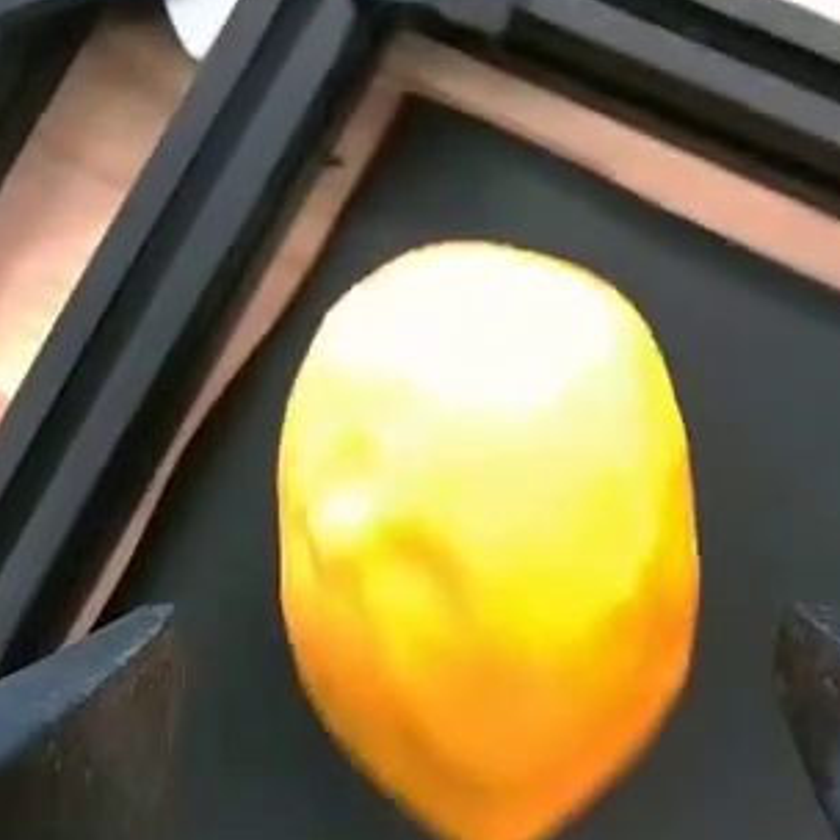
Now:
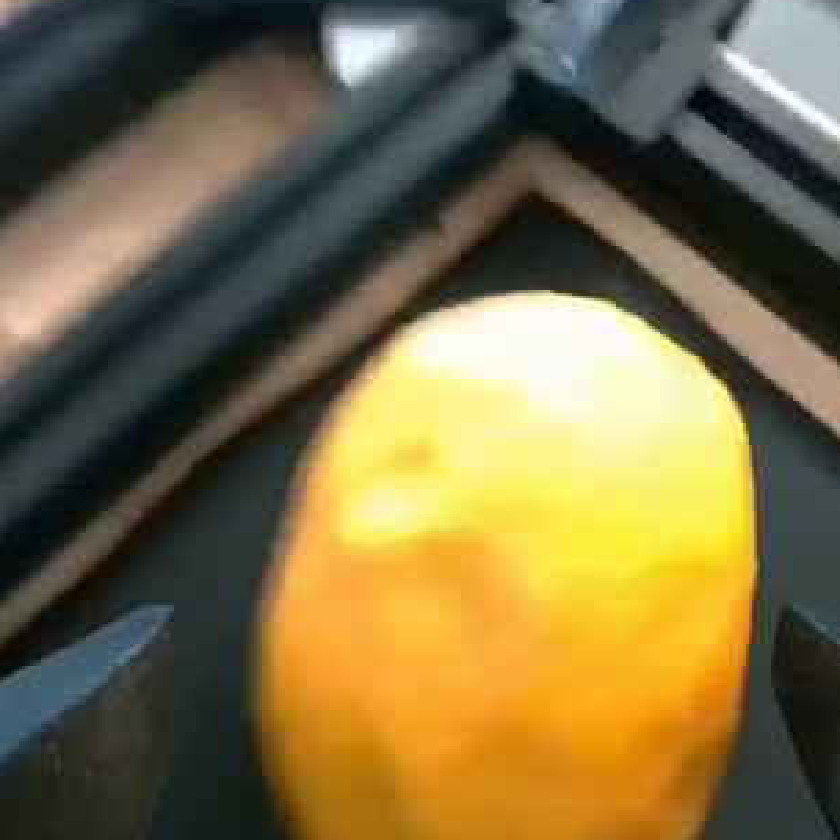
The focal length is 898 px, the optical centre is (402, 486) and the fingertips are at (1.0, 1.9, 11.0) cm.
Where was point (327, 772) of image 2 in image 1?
[366, 717]
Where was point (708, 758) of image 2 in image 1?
[674, 627]
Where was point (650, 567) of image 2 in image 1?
[578, 508]
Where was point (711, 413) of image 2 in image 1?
[616, 342]
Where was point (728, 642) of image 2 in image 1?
[667, 528]
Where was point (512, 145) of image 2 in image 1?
[378, 53]
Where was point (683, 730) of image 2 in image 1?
[642, 619]
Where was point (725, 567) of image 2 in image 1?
[646, 472]
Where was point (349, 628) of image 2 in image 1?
[346, 607]
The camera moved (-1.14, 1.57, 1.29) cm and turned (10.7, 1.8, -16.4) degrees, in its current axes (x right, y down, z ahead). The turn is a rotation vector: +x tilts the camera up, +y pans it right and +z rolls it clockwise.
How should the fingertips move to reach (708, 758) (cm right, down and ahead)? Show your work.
In image 1: (674, 627)
Lens distortion: small
With the camera's turn undone = (674, 627) rotated by (-10.7, -1.8, 16.4) degrees = (580, 874)
Disparity in x = 580 − 708 = -128 px
Pixels from centre = 580 − 402 = 178 px
Depth = (focal length × move right − pixels from centre × move ahead) ÷ disparity = (898 × (-1.14) − 178 × 1.29) ÷ (-128) = (-1023.72 − 229.62) ÷ (-128) = -1253.34 ÷ (-128) = 9.8 cm
Right of the camera = (x − centre x) × depth ÷ focal length = (708 − 402) × 9.8 ÷ 898 = 3.3 cm
Down from the camera = (y − centre y) × depth ÷ focal length = (758 − 486) × 9.8 ÷ 898 = 3.0 cm
Offset = (right, down, depth) − fingertips = (3.3, 3.0, 9.8) − (1.0, 1.9, 11.0) = (2.3, 1.1, -1.2) cm
Between the fingers? maybe
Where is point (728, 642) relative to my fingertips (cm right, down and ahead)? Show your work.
In image 1: (667, 528)
Lens distortion: small
With the camera's turn undone = (667, 528) rotated by (-10.7, -1.8, 16.4) degrees = (598, 768)
Disparity in x = 598 − 728 = -130 px
Pixels from centre = 598 − 402 = 196 px
Depth = (focal length × move right − pixels from centre × move ahead) ÷ disparity = (898 × (-1.14) − 196 × 1.29) ÷ (-130) = (-1023.72 − 252.84) ÷ (-130) = -1276.56 ÷ (-130) = 9.8 cm
Right of the camera = (x − centre x) × depth ÷ focal length = (728 − 402) × 9.8 ÷ 898 = 3.6 cm
Down from the camera = (y − centre y) × depth ÷ focal length = (642 − 486) × 9.8 ÷ 898 = 1.7 cm
Offset = (right, down, depth) − fingertips = (3.6, 1.7, 9.8) − (1.0, 1.9, 11.0) = (2.6, -0.2, -1.2) cm
Between the fingers? maybe
